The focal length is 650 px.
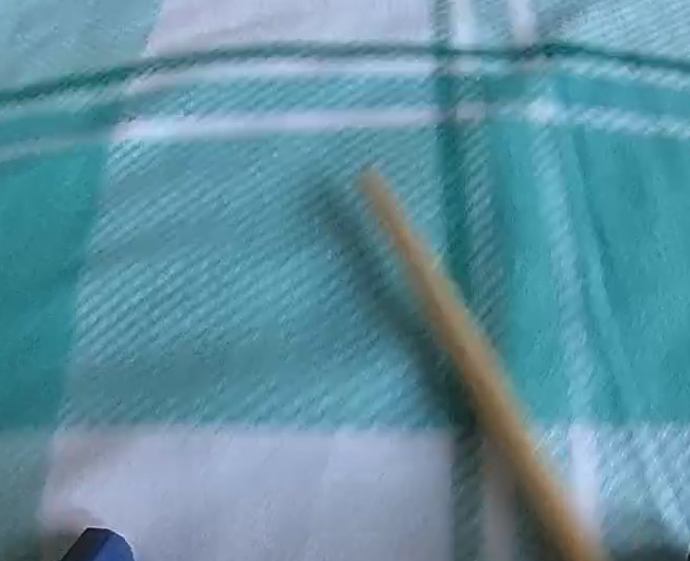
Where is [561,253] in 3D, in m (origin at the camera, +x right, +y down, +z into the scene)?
(0.044, -0.006, 0.129)

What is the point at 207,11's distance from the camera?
172 millimetres

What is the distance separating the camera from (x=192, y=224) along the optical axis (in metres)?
0.14

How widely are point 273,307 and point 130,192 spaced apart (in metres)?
0.05

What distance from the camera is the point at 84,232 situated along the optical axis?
0.14 m

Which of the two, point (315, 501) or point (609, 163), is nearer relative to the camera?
point (315, 501)

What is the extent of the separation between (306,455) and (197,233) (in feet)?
0.18

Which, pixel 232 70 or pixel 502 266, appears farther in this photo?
pixel 232 70

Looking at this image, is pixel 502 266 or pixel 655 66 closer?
pixel 502 266

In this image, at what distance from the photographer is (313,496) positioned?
0.11 meters

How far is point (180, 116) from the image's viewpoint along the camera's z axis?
0.505 ft

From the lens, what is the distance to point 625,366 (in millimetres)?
117

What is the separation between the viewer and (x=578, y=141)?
0.14 meters

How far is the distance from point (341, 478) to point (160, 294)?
0.05 meters

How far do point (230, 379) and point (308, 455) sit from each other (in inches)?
0.84

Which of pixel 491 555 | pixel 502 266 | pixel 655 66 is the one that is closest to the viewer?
pixel 491 555

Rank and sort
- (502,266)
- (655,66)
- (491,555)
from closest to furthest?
1. (491,555)
2. (502,266)
3. (655,66)

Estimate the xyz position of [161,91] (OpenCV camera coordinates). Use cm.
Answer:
(-4.7, -4.9, 15.9)

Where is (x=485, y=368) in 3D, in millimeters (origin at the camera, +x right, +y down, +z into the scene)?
(26, 16, 119)

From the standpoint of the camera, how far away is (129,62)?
6.54 inches

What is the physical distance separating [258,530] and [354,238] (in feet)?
0.20

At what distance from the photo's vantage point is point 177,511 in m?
0.11

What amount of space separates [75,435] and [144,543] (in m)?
0.03
